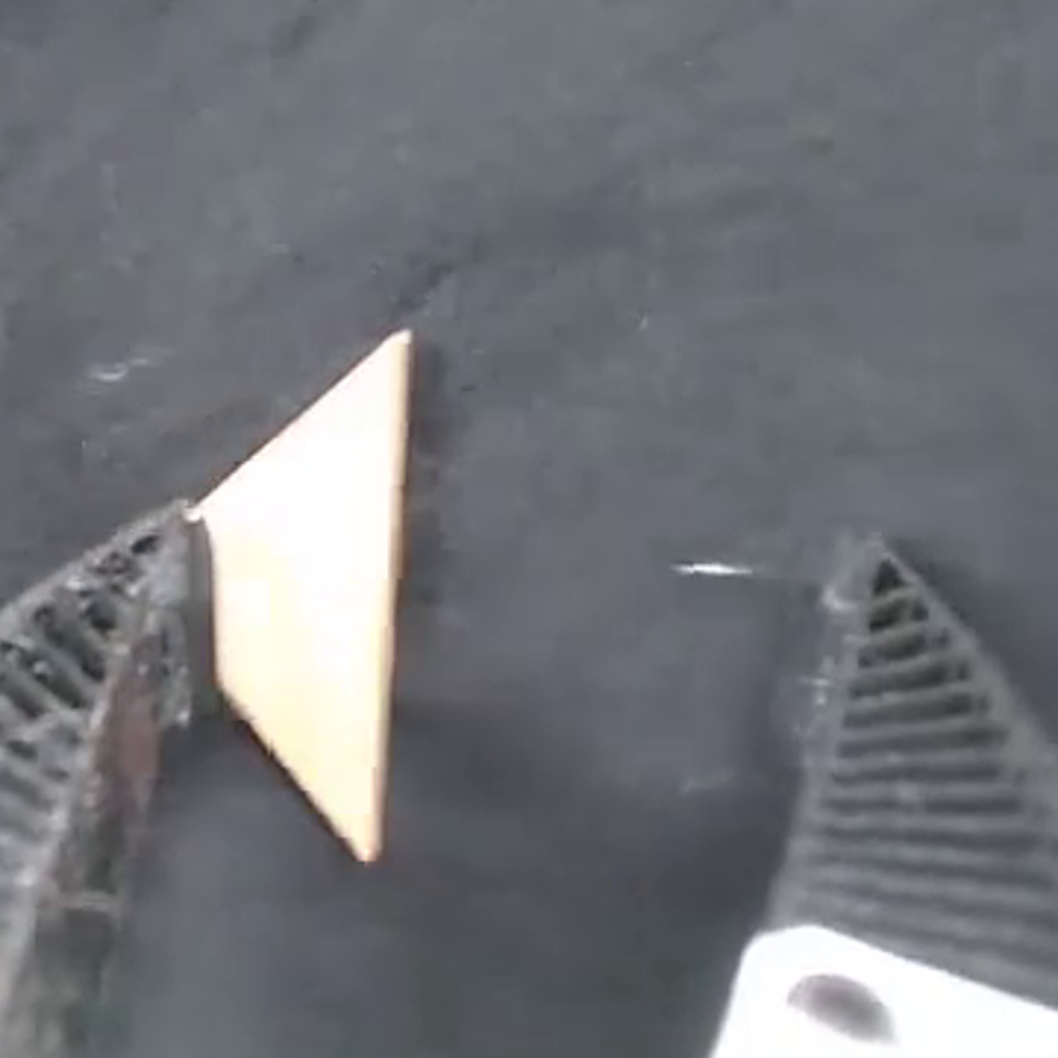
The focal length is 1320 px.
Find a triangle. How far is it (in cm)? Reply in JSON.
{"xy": [307, 515], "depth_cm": 12.1}
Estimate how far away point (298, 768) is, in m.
0.122
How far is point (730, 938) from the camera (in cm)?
12.3
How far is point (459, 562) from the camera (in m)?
0.123
